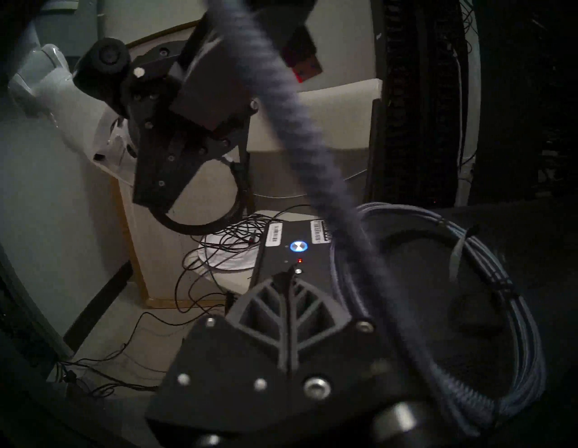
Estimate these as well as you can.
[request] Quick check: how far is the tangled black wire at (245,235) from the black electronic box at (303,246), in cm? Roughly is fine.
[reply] 46 centimeters
